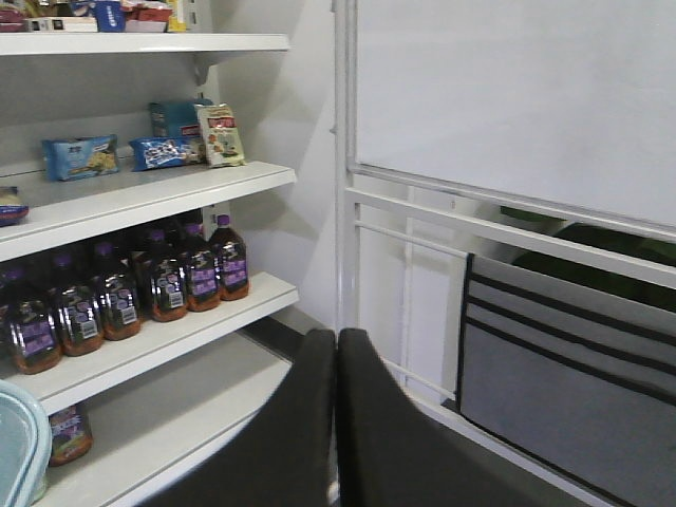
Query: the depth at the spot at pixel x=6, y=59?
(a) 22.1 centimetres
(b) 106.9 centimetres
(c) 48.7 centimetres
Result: b
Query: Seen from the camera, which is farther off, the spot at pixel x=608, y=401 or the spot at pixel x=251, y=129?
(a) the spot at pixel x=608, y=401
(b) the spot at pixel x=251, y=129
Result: b
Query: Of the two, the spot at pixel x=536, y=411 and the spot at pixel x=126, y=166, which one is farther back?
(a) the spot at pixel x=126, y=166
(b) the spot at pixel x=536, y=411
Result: a
